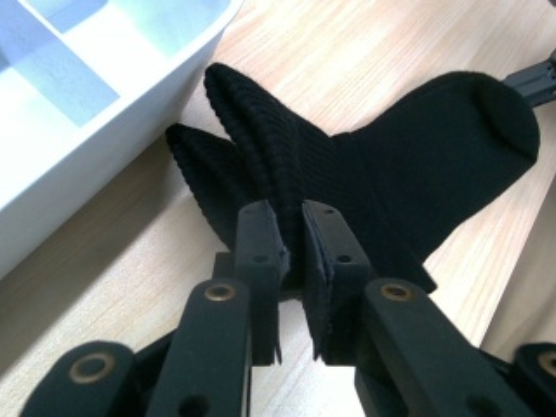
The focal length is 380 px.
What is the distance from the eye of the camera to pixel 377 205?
21.2 cm

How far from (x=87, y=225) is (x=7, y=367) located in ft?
0.191

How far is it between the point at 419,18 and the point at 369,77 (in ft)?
0.267

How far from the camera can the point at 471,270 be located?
0.238m

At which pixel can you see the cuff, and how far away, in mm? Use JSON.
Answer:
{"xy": [270, 155], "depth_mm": 113}

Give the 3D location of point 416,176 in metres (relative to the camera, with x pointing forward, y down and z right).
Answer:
(0.227, -0.019, 0.080)

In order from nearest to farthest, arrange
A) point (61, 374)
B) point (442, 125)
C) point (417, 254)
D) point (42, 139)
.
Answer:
point (61, 374)
point (42, 139)
point (417, 254)
point (442, 125)

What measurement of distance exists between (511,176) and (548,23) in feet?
0.687

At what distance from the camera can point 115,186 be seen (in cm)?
15.9

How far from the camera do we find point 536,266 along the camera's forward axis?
36.0 centimetres

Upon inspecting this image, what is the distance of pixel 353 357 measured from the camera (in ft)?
0.268

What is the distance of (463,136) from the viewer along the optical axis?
9.58 inches

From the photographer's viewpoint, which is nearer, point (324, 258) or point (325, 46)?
point (324, 258)

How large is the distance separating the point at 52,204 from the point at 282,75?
0.149 meters

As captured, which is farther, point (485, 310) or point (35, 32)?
point (485, 310)

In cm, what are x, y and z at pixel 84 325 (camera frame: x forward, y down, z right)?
(14.1, 4.6, -7.6)

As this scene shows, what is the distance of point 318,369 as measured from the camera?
179 millimetres

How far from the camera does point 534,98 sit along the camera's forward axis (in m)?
0.256
